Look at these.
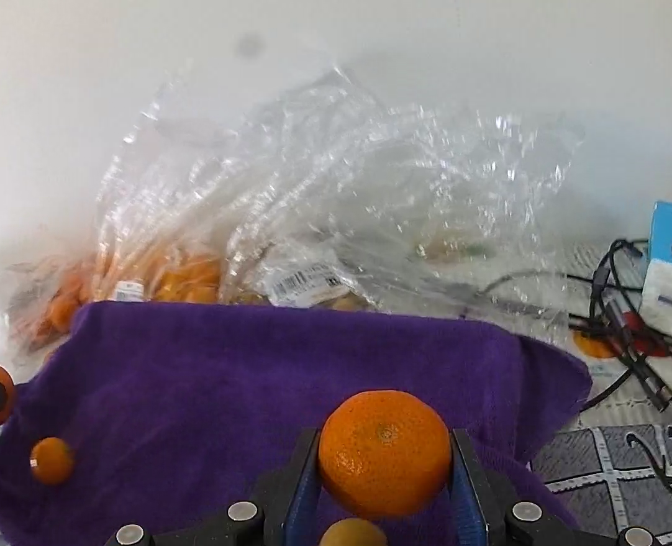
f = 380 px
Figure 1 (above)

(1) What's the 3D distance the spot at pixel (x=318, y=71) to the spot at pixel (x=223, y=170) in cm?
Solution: 12 centimeters
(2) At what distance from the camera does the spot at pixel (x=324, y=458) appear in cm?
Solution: 10 centimeters
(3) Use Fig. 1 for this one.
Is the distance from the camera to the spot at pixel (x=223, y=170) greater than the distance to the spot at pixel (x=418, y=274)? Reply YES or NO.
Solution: YES
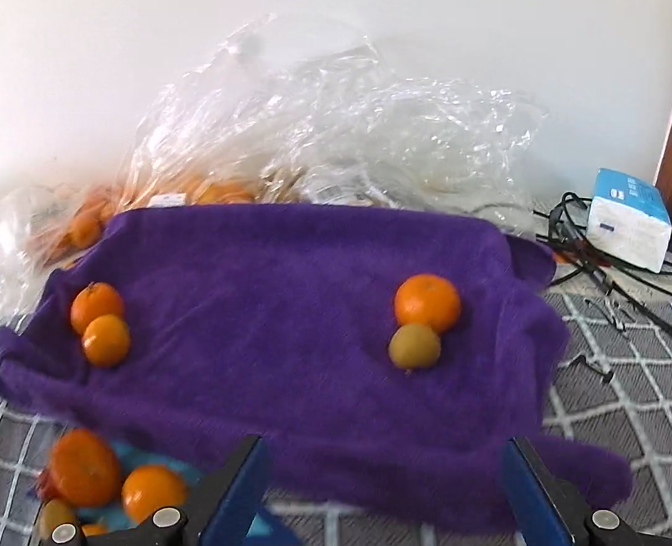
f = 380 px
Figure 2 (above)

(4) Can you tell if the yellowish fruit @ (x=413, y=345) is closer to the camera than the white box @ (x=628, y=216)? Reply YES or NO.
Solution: YES
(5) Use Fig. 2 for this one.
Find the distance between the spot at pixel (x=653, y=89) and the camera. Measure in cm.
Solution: 34 centimeters
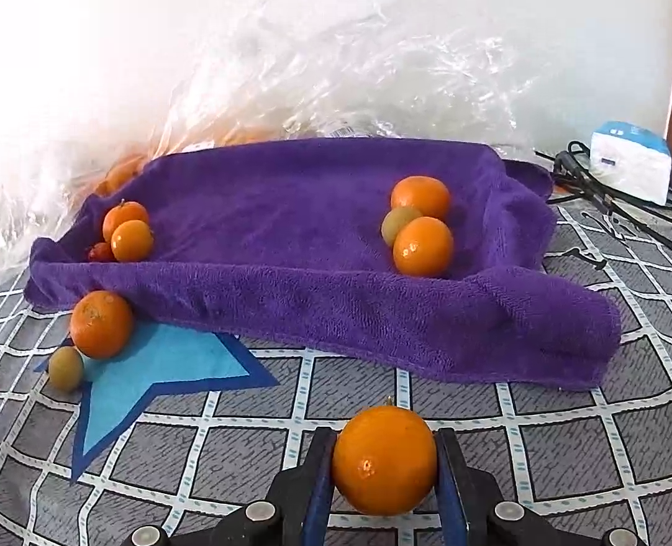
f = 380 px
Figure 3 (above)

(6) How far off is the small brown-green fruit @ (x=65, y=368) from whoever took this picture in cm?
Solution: 17 centimeters
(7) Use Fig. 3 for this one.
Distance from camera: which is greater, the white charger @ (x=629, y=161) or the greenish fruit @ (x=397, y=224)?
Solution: the white charger
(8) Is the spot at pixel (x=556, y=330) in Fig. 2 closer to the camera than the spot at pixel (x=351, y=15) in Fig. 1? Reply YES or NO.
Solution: YES
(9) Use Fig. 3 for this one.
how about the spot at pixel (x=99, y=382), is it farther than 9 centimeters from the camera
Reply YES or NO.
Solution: YES
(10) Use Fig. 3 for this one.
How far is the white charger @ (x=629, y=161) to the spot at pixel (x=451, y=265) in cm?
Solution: 26 centimeters
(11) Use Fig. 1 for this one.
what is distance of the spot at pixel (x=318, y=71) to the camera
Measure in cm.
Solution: 30 centimeters
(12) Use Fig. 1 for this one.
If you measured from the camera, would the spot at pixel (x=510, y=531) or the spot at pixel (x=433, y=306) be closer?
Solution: the spot at pixel (x=510, y=531)
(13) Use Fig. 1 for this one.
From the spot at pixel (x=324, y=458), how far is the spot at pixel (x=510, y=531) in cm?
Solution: 5 centimeters
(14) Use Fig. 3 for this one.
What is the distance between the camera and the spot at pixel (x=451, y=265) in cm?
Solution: 21 centimeters
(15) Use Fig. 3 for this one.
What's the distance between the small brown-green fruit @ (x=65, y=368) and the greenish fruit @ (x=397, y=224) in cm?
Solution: 21 centimeters
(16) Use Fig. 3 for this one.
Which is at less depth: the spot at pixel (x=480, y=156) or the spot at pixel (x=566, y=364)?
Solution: the spot at pixel (x=566, y=364)
